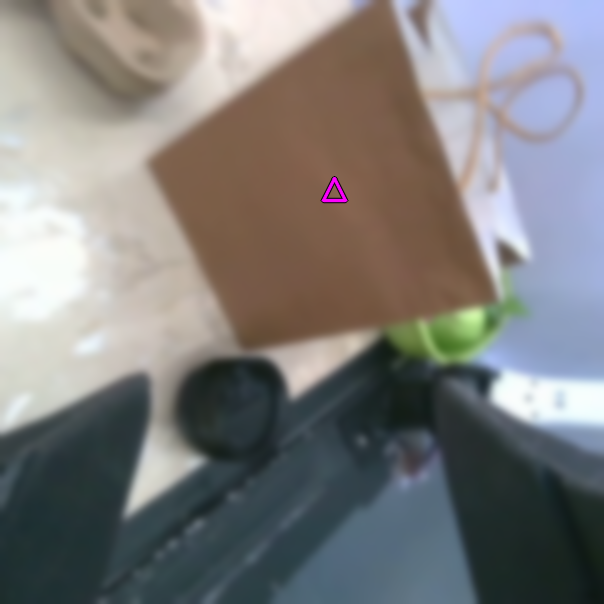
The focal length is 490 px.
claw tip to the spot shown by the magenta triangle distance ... 24 cm
